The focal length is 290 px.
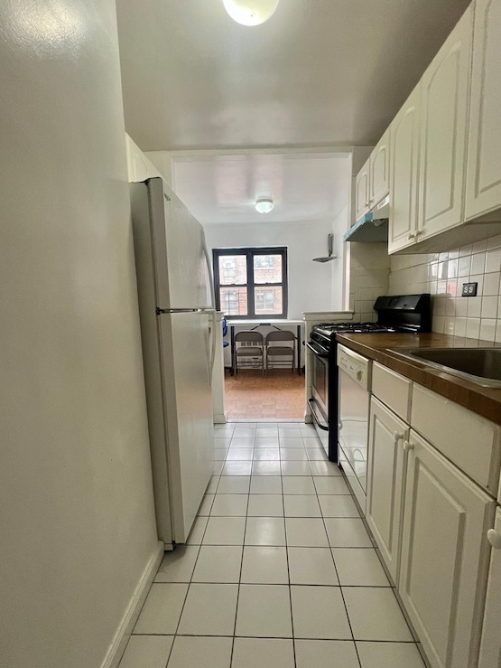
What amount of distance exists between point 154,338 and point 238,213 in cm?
399

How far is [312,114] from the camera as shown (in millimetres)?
2205

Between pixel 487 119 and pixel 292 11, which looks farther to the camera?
pixel 292 11

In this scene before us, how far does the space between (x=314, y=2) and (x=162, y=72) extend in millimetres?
917

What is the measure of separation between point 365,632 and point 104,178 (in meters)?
1.77

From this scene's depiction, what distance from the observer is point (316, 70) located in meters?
1.82

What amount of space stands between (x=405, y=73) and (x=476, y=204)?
4.35 ft

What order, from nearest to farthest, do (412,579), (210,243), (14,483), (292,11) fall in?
1. (14,483)
2. (412,579)
3. (292,11)
4. (210,243)

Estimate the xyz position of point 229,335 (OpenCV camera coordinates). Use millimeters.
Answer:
(-387, 62, 5499)

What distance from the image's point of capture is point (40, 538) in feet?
1.97

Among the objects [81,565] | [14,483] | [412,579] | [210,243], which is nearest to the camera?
[14,483]

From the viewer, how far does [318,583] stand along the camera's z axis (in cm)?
113

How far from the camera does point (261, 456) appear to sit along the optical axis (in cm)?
220

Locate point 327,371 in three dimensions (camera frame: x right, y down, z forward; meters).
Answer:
(0.54, 0.27, 2.01)

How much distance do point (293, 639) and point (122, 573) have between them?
0.63m

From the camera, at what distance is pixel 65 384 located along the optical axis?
722mm

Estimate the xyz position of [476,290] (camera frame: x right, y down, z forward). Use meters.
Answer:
(1.17, -0.22, 1.51)

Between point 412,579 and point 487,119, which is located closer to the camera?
point 412,579

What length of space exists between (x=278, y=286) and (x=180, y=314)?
437cm

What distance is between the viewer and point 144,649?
914 millimetres

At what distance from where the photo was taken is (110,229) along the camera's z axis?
100 cm

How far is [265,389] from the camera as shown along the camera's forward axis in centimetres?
417

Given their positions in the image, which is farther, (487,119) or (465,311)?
(465,311)
